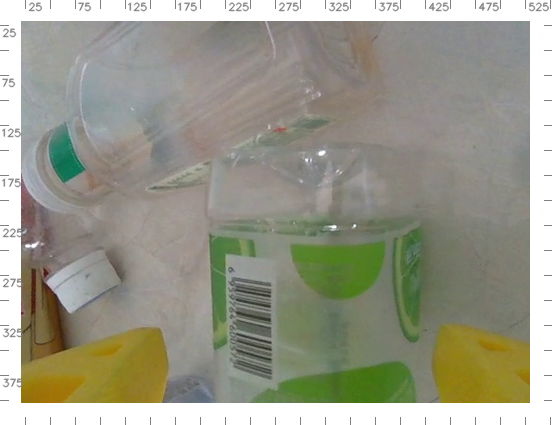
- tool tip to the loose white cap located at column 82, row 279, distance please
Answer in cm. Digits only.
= 15.9
